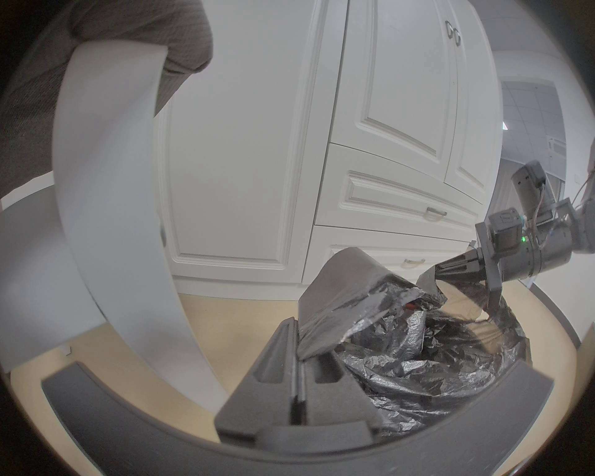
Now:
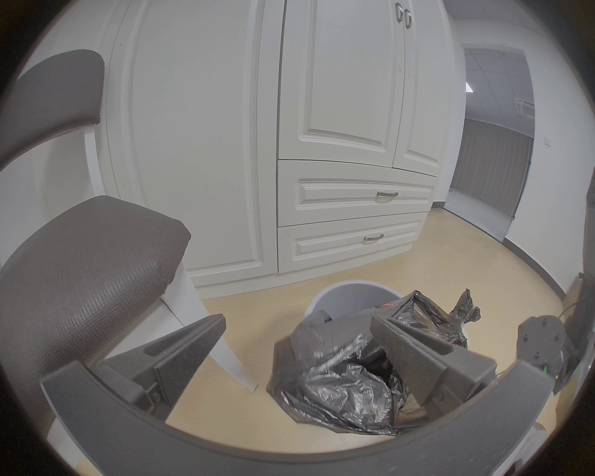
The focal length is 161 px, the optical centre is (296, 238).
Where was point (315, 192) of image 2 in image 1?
[363, 191]
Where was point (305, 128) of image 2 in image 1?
[362, 115]
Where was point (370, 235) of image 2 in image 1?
[411, 258]
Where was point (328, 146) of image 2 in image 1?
[385, 142]
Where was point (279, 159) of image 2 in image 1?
[331, 142]
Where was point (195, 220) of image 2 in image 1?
[218, 195]
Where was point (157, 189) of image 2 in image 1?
[184, 149]
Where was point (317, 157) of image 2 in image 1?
[372, 151]
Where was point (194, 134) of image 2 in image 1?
[241, 97]
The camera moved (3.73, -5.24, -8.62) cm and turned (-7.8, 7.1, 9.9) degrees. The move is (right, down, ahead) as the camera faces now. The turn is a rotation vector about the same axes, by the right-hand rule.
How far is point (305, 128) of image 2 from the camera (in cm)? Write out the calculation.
In image 1: (362, 115)
Lens distortion: too large to triangulate
Depth ≈ 33.5 cm
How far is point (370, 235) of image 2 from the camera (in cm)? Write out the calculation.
In image 1: (411, 258)
Lens distortion: too large to triangulate
Depth ≈ 61.5 cm
